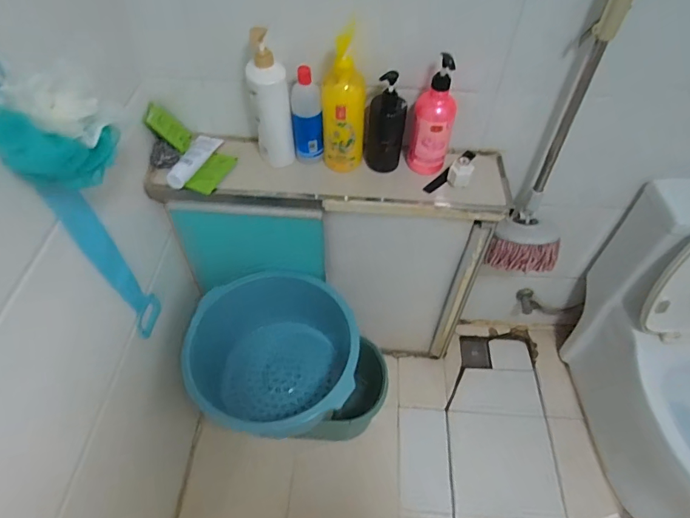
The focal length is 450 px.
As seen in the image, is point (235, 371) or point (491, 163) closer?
point (491, 163)

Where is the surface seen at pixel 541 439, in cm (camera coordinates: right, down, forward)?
(57.7, 53.1, 130.0)

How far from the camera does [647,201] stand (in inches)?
37.44

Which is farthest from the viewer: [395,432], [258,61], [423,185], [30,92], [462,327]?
[462,327]

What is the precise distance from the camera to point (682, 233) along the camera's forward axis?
90.6 cm

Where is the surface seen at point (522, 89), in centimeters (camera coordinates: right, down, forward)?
(34.2, -32.7, 85.8)

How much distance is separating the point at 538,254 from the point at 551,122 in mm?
289

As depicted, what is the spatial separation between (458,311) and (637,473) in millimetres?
646

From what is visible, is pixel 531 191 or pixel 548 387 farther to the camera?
pixel 548 387

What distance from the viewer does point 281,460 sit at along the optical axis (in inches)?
48.23

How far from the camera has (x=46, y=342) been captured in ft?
2.132

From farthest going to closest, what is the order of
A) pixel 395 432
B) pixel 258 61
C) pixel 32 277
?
pixel 395 432, pixel 258 61, pixel 32 277

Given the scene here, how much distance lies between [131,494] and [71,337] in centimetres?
42.3

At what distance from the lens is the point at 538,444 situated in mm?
1294

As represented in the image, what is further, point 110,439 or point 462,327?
point 462,327

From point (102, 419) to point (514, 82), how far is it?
0.988m

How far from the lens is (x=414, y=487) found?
1207 millimetres

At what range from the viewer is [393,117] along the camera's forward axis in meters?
0.842

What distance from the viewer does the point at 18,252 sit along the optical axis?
1.932 feet

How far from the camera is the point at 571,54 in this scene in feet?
2.543

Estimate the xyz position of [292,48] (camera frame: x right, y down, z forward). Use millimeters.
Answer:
(-118, -469, 996)

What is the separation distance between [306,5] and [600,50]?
1.890ft

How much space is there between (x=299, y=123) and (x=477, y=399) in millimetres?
998
